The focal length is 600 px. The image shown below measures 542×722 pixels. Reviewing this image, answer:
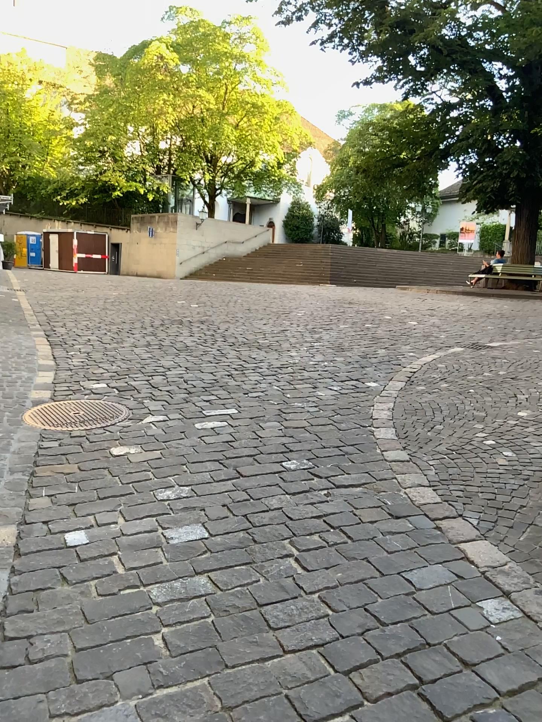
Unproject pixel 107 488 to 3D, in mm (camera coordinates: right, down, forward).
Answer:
(-848, 704, 3139)

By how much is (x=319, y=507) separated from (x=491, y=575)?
887 mm

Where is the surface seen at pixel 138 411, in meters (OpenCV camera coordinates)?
(-0.97, 0.44, 4.46)

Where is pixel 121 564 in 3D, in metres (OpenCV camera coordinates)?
(-0.60, 0.85, 2.43)

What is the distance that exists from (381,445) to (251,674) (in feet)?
7.71

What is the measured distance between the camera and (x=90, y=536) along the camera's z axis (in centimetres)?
263

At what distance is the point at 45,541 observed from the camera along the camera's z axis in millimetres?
2561

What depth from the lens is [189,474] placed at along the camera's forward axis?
340 cm

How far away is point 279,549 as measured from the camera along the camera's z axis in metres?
2.63

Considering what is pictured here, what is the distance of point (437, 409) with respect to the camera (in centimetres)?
483

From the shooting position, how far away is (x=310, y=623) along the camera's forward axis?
2139 mm

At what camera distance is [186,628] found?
206 centimetres

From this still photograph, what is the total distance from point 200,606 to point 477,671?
3.17 feet

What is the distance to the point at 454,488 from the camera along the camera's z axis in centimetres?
336

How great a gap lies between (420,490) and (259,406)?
5.75 ft

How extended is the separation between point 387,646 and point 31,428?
9.11 feet

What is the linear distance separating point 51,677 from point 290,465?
200 cm

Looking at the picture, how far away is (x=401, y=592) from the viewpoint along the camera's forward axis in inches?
93.5
